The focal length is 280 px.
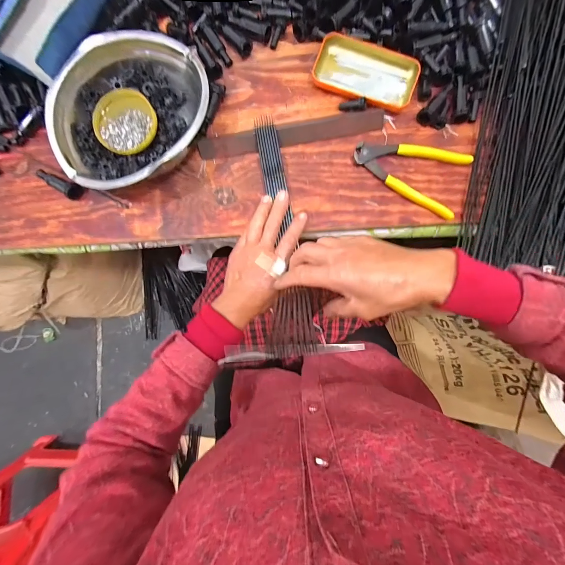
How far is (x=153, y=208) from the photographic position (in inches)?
16.23

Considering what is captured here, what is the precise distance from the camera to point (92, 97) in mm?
393

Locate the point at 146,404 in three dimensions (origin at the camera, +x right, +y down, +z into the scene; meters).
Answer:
(-0.149, 0.133, 0.306)

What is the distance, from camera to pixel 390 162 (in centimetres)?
40.6

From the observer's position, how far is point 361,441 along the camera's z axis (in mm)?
224

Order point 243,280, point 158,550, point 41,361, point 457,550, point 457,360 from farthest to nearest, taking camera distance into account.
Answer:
1. point 41,361
2. point 457,360
3. point 243,280
4. point 158,550
5. point 457,550

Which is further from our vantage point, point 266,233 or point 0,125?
point 0,125

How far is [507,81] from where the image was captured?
0.398m

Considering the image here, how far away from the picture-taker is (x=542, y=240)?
15.02 inches

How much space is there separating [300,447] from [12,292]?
957 mm

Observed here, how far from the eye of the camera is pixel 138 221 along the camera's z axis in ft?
1.346

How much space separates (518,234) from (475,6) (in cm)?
34.6

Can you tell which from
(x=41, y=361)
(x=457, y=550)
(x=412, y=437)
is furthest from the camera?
(x=41, y=361)

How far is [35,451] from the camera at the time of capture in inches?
41.97

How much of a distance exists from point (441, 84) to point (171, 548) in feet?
1.957

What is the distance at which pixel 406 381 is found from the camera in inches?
18.76

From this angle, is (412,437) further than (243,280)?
No

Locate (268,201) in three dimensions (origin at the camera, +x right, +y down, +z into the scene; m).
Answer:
(-0.020, -0.113, 0.391)

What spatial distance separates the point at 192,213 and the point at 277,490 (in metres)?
0.350

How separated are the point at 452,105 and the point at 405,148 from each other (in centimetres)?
9.9

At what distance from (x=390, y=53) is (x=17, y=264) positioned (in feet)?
3.052

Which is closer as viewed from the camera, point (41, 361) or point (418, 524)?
point (418, 524)

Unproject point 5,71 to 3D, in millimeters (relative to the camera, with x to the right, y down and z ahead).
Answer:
(-412, -313, 418)
